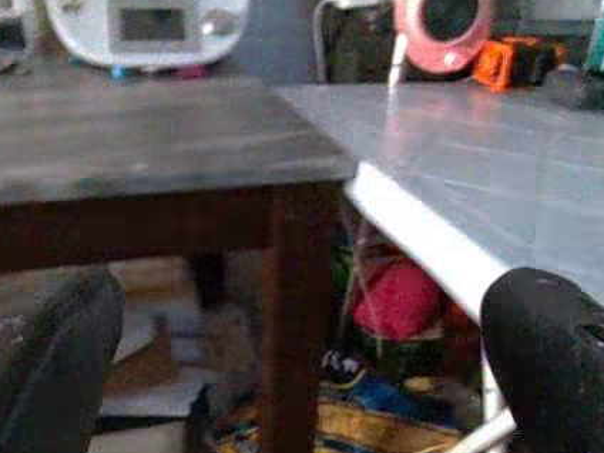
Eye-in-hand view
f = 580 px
Q: What distance is the point at x=287, y=383 from the camera at? In centimetres, please.
A: 59.9
Q: Given 10 cm, is the point at x=50, y=406 nearer the camera than that?
A: yes
Q: Camera-to-point at x=443, y=40 range? In centimetres, please.
A: 80.6
Q: Which is closest to the camera between the point at x=334, y=12 and the point at x=559, y=81?
A: point at x=559, y=81
Q: Length of the straight line joining the point at x=559, y=81 and the point at x=334, y=12? In centimetres, please.
A: 40.1
Q: What's nearer the camera in this picture, the point at x=19, y=315 or the point at x=304, y=181?
A: point at x=19, y=315
